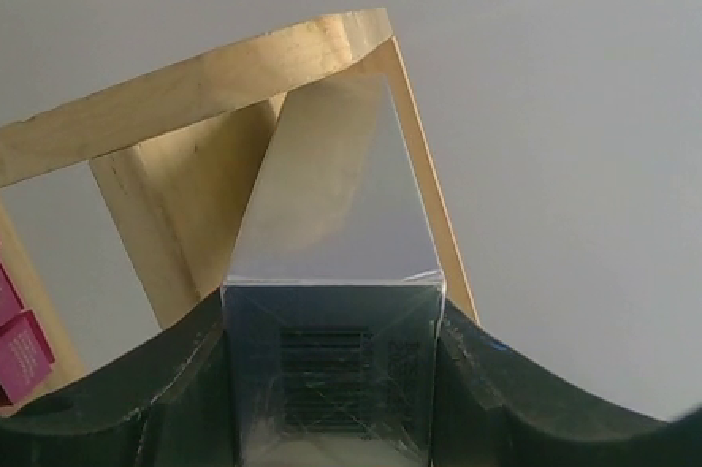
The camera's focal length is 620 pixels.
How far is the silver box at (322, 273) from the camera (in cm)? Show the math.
True size ≈ 3.6 cm
Endpoints: (229, 273), (443, 275)
Apparent size = √((443 - 229)² + (275 - 273)²) = 214 px
Distance = focal length · true size / apparent size = 620 · 3.6 / 214 = 10.4 cm
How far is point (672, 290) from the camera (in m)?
0.57
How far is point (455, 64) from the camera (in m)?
0.47
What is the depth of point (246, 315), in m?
0.11
